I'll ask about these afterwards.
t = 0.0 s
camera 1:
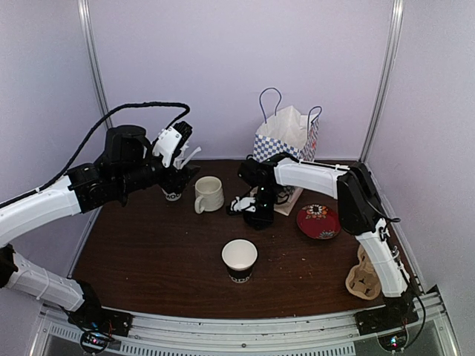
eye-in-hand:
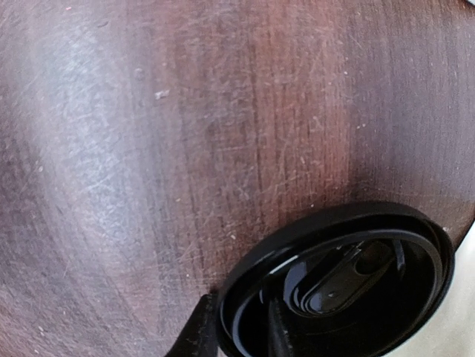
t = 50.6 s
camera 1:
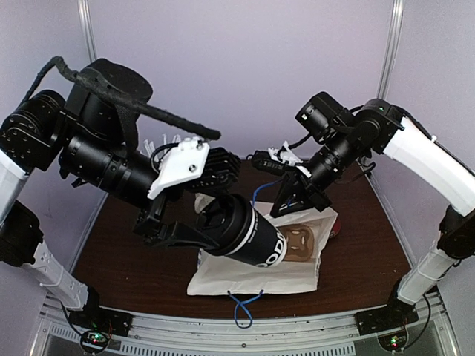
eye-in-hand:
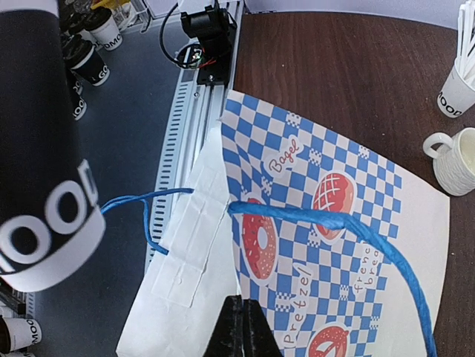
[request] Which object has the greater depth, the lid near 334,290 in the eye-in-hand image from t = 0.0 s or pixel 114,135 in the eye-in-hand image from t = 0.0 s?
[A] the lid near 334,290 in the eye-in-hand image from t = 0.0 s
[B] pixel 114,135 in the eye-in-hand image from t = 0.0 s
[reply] [A]
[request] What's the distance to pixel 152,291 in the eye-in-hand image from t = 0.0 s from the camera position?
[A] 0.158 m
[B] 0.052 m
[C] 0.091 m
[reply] [C]
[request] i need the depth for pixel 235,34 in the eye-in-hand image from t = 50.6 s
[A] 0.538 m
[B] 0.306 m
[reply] [A]
